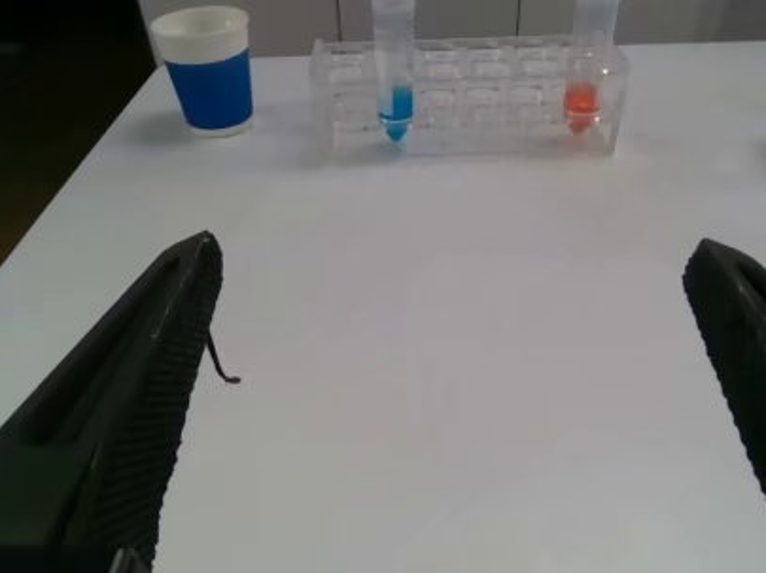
Looking at the blue-and-white paper cup, how wide is it? (in millimeters) No need to be exact.
=> 62
how long is the thing, the blue-and-white paper cup
(in millimeters) No need to be exact.
=> 106
